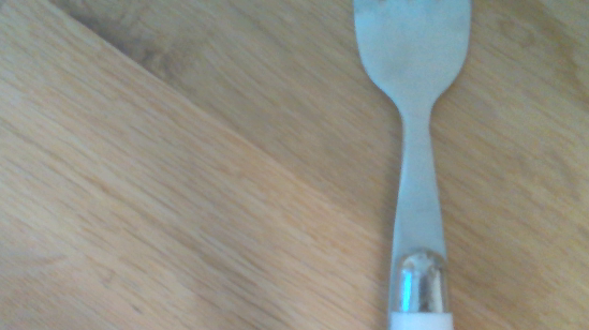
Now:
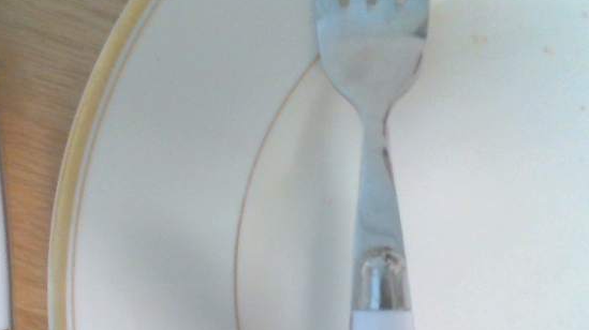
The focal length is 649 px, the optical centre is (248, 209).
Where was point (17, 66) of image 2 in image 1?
out of view
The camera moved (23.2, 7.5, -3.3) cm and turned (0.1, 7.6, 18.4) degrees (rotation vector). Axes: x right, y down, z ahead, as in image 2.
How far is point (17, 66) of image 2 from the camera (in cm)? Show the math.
In image 1: out of view, so can't triangulate
Estimated depth ≈ 18.5 cm
